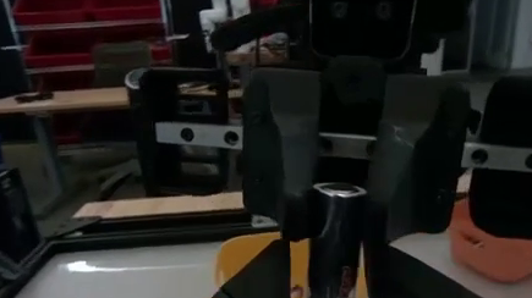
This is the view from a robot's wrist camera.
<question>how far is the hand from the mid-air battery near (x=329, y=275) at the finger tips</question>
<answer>about 10 mm</answer>
